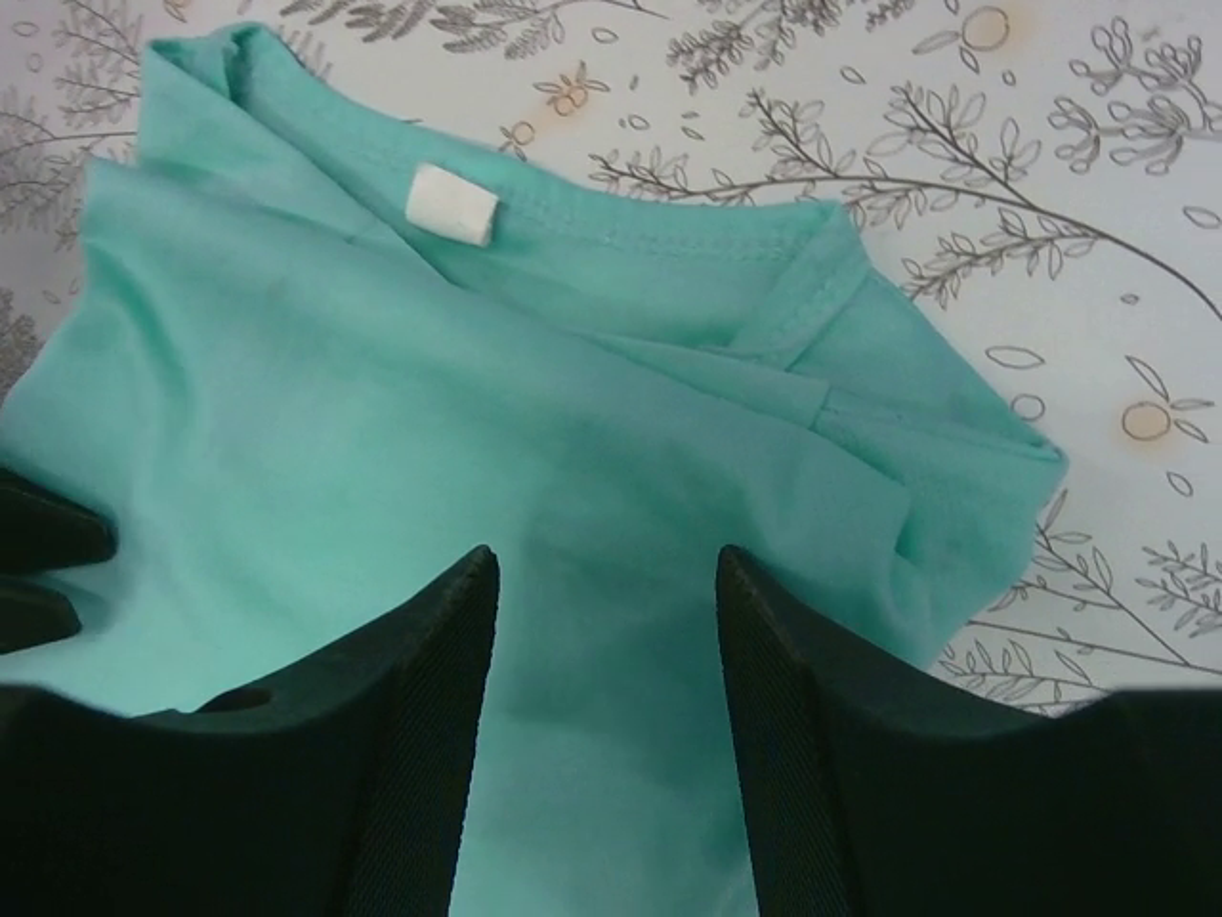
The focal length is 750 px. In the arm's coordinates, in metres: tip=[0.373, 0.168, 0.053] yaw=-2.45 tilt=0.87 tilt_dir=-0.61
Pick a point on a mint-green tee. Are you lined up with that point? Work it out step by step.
Mint-green tee: at (312, 396)
Where the gripper would land if lowered vertically: (624, 553)
Gap right in the image ≈ -0.079 m
Gap up in the image ≈ 0.035 m
Image right, in the arm's axes = (cos(yaw), sin(yaw)) = (cos(-2.45), sin(-2.45)) = (-0.770, -0.638)
Image up, in the arm's axes = (-sin(yaw), cos(yaw)) = (0.638, -0.770)
Move = gap right × image right + gap up × image up = -0.079 × (-0.770, -0.638) + 0.035 × (0.638, -0.770) = (0.083, 0.023) m
New position = tip + move = (0.373, 0.168) + (0.083, 0.023) = (0.456, 0.191) m
Distance to move = √(0.083² + 0.023²) = 0.086 m
Lined up (within 0.02 m)? 0.086 ≥ 0.02, so no
